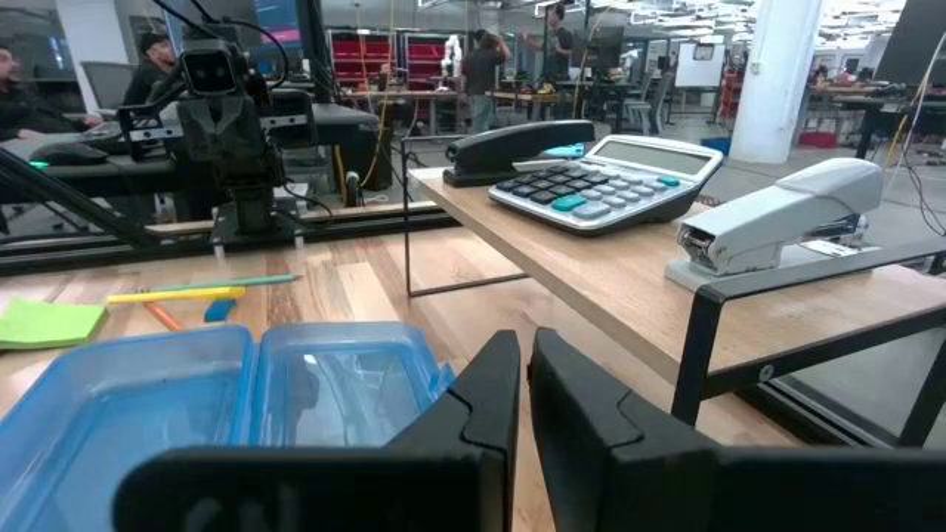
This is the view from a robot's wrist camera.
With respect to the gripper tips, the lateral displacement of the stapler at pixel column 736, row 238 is 0.11m to the right.
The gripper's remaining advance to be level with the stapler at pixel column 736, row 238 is 0.13m.
